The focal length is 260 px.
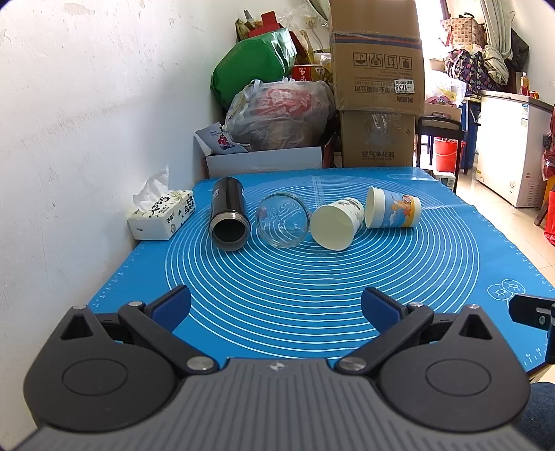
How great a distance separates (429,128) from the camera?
0.735 m

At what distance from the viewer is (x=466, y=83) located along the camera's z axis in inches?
61.60

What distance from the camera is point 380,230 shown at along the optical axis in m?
0.414

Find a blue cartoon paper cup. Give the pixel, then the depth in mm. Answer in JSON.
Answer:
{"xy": [393, 207], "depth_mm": 382}

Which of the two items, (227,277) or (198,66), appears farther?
(198,66)

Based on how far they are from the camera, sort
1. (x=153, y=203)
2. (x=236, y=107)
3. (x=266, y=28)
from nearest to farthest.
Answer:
(x=153, y=203) → (x=236, y=107) → (x=266, y=28)

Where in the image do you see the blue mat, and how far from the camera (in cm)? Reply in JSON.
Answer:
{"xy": [277, 277], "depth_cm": 34.0}

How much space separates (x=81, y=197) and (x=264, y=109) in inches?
24.65

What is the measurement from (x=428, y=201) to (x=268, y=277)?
0.394 metres

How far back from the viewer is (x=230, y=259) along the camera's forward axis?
389 mm

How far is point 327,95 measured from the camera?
0.813 m

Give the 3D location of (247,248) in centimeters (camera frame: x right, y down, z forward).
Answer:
(-4.8, 3.6, 41.2)

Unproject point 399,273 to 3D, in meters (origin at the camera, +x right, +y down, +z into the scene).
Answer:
(0.161, 0.063, 0.315)

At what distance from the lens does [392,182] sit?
0.611 meters

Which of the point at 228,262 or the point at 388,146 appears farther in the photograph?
the point at 388,146

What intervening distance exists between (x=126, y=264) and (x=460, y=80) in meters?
2.603

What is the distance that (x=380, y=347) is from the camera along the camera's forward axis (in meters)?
0.065

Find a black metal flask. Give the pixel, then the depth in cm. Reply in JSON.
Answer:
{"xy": [227, 211], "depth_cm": 38.7}

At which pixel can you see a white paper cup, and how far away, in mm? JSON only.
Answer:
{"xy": [338, 222], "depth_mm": 360}

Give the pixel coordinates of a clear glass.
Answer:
(283,220)

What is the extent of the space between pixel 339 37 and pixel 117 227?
0.707 m

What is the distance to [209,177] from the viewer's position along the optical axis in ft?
2.766

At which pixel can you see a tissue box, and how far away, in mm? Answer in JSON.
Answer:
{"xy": [161, 216], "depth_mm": 438}
